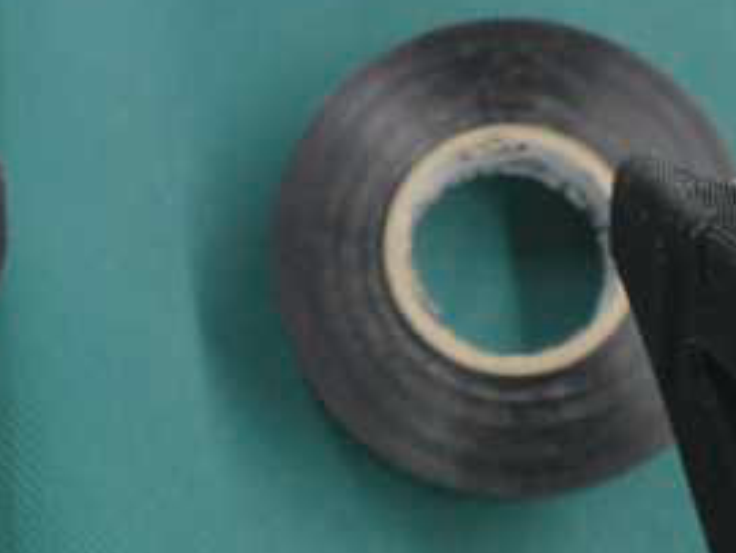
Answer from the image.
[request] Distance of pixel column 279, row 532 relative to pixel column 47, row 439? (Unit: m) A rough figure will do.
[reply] approx 0.04 m
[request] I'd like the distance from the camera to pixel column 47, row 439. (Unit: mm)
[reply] 266 mm or so.
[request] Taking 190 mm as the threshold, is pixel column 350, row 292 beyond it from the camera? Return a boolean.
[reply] true
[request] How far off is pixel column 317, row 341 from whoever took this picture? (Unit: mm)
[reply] The depth is 252 mm.
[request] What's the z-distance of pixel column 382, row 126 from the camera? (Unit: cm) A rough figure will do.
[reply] Approximately 26 cm.
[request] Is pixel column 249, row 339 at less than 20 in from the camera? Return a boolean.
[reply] true
